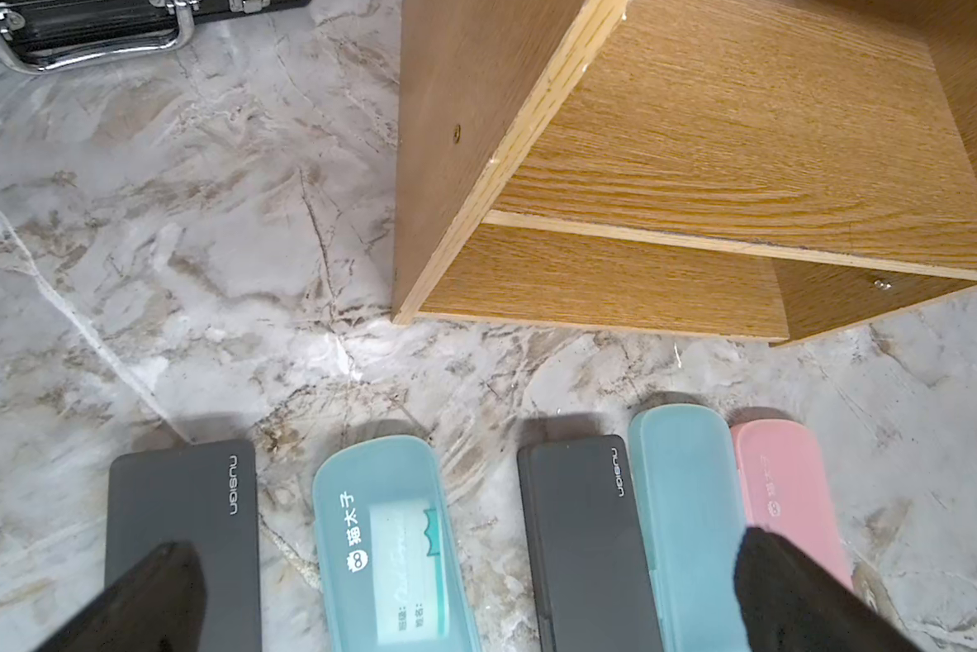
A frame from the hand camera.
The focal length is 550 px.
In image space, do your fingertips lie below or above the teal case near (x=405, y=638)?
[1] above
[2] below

[1]

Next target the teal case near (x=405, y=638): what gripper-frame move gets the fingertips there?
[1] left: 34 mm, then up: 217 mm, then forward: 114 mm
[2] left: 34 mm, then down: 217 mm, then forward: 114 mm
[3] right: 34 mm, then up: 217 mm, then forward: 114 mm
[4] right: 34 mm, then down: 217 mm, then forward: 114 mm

[2]

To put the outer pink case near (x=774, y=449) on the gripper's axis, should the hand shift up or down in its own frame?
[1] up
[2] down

[2]

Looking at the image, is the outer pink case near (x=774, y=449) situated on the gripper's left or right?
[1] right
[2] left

[1]

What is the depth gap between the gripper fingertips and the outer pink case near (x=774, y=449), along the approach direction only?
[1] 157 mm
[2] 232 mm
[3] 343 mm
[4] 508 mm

[2]

